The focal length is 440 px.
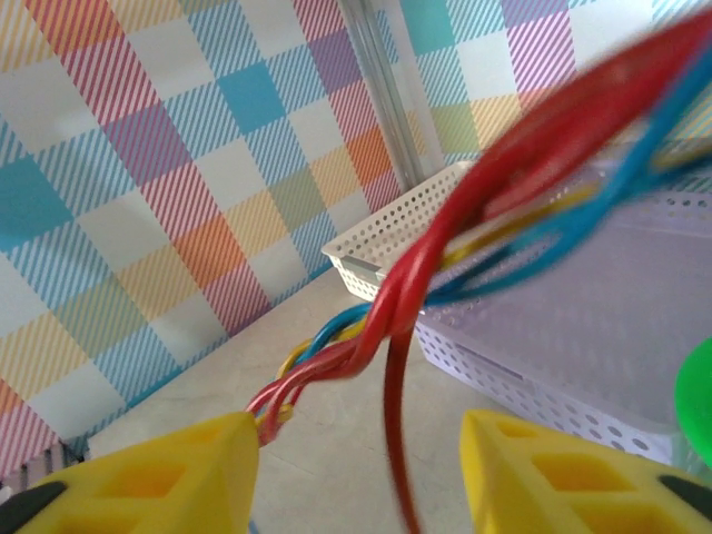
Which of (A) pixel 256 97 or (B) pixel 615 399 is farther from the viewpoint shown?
(A) pixel 256 97

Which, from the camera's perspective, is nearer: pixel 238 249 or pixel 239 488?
pixel 239 488

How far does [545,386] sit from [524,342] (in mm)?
147

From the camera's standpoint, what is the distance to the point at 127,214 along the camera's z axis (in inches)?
23.47

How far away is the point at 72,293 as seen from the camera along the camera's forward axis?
22.55 inches

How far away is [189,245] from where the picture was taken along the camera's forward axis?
2.144 feet

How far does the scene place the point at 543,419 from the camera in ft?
1.09

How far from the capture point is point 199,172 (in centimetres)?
64.5

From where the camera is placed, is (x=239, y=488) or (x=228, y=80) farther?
(x=228, y=80)

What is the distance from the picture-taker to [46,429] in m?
0.58

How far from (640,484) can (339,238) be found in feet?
1.87

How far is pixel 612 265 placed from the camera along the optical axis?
0.48m

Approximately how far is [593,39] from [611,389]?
1.378 feet

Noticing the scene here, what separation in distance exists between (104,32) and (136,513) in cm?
65.2

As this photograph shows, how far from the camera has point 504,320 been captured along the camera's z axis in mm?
467

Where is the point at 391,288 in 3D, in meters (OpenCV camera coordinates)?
(0.009, 0.005, 0.100)

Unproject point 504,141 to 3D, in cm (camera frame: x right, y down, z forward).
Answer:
(2.9, -2.4, 8.3)

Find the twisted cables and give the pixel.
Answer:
(373, 323)
